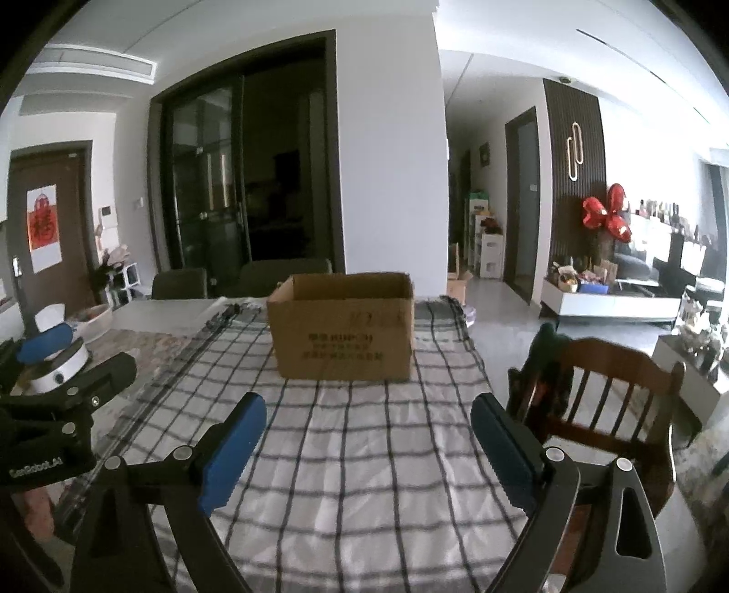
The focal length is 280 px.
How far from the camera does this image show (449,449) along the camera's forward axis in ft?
1.055

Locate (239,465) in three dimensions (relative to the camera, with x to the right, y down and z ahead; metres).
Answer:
(-0.046, 0.054, 0.082)

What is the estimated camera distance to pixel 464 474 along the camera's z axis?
282 millimetres

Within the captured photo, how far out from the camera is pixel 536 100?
1.732 m

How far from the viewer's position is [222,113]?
1382mm

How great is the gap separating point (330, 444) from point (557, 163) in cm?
266.4

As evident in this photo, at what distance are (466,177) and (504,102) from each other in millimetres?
1739

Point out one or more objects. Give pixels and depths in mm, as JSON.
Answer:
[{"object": "checked cloth", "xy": [346, 456], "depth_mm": 324}, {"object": "cardboard box", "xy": [342, 338], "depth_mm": 437}]

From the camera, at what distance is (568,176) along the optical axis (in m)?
1.793

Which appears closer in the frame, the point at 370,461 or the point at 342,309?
the point at 370,461

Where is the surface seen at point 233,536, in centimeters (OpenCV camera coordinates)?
(-14.4, 23.7, 20.2)

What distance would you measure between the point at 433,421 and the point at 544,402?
28.0cm

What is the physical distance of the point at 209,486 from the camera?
0.061m

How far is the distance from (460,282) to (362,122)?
1284mm

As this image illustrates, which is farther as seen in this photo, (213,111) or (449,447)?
(213,111)

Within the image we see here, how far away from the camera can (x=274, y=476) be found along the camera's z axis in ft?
0.948

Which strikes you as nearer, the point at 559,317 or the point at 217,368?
the point at 217,368

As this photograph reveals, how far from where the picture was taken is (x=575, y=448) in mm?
1002
